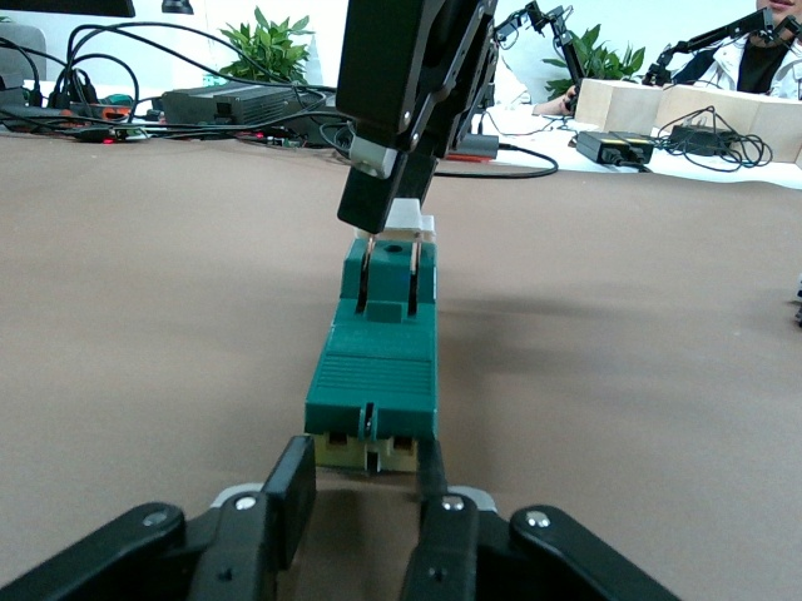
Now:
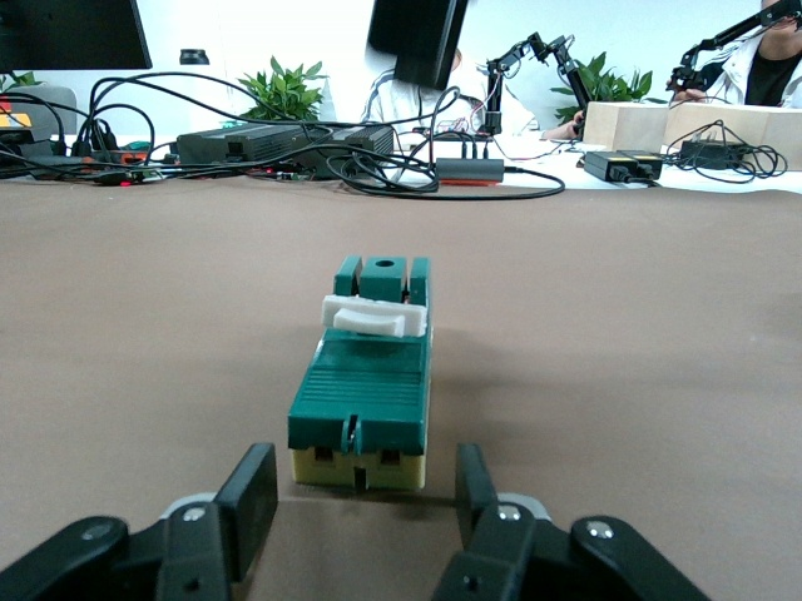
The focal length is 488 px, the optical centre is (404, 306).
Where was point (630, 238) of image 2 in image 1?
[622, 225]
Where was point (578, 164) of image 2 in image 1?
[570, 143]
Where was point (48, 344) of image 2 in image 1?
[45, 314]
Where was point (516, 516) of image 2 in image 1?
on the gripper
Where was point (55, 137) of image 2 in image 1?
[29, 85]
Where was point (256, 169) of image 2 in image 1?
[245, 133]
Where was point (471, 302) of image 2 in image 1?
[470, 285]
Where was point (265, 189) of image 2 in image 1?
[255, 155]
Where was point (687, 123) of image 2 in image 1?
[679, 107]
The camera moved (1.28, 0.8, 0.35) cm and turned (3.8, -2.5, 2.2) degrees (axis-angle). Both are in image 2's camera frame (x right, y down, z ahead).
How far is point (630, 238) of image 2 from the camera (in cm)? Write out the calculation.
Same point in image 1: (622, 225)
Lens distortion: small
Without the rotation = (622, 225) rotated by (-3.8, 2.5, -2.2) degrees = (643, 248)
Parallax in x = 643 − 630 = 13 px
Pixels from centre = 643 − 404 = 239 px
Depth = (focal length × move right − pixels from centre × move ahead) ÷ parallax = (488 × 1.28 − 239 × 0.35) ÷ 13 = (624.64 − 83.65) ÷ 13 = 540.99 ÷ 13 = 41.6 cm
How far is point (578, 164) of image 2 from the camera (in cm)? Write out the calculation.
Same point in image 1: (570, 143)
Lens distortion: small
Without the rotation = (570, 143) rotated by (-3.8, 2.5, -2.2) degrees = (585, 169)
Parallax in x = 585 − 578 = 7 px, too small to triangulate
Depth by eye ≈ 82.7 cm
